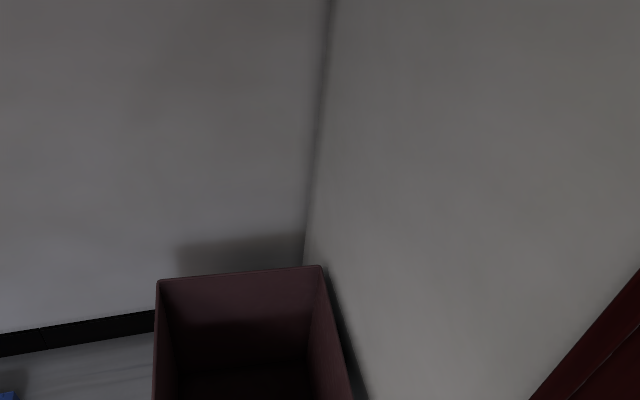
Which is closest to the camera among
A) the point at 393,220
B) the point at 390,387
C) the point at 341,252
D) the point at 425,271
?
the point at 425,271

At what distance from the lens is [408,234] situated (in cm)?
67.5

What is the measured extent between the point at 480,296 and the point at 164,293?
73.8 cm

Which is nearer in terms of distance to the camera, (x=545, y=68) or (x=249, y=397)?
(x=545, y=68)

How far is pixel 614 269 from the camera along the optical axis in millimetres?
349

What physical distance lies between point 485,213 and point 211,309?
0.792 meters

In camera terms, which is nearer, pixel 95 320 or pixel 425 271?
pixel 425 271

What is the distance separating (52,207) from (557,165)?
960 mm

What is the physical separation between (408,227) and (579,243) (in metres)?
0.304

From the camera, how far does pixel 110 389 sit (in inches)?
49.95

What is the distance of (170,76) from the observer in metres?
0.895

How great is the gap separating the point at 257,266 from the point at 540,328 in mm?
963

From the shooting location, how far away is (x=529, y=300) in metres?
0.443

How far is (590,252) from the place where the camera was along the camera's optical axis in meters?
0.368

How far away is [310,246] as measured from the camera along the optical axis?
4.104ft

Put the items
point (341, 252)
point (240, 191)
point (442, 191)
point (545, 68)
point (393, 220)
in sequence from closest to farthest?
1. point (545, 68)
2. point (442, 191)
3. point (393, 220)
4. point (341, 252)
5. point (240, 191)

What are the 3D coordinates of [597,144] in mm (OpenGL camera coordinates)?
(190, 38, -350)

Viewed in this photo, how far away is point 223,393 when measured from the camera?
1.285 m

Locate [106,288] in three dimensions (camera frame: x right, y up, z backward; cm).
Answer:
(-51.6, -21.4, -123.6)

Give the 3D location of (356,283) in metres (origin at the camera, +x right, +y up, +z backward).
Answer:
(0.066, -0.150, -0.921)

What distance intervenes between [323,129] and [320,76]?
0.104 m

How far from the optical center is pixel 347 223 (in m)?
0.933

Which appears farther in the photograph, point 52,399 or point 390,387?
point 52,399
